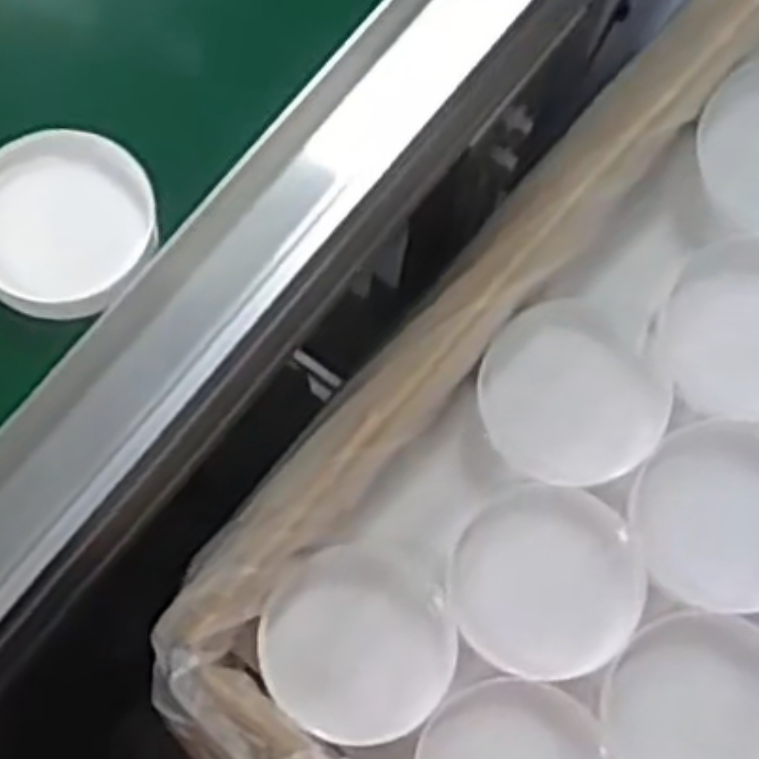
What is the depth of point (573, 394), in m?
0.501
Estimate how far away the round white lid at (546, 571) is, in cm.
49.6
